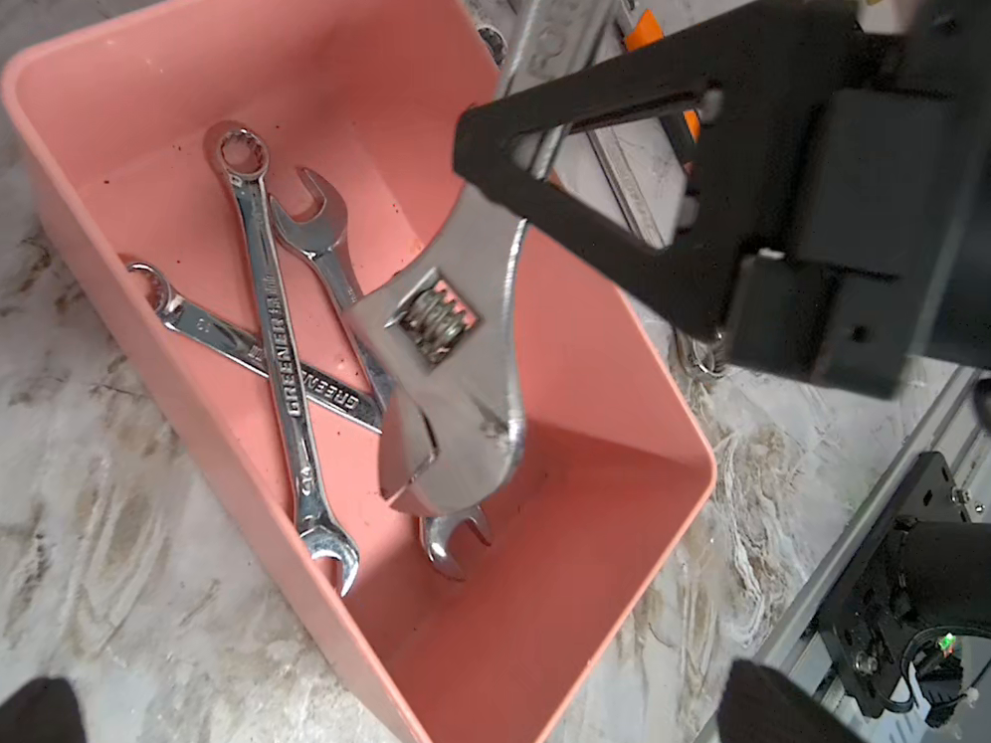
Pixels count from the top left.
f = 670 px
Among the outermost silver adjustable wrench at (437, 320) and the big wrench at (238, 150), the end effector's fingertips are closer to the outermost silver adjustable wrench.
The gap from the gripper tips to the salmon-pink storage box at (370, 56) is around 24 centimeters.
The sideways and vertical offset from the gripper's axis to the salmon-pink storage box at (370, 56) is 1 centimeter to the left and 6 centimeters up.
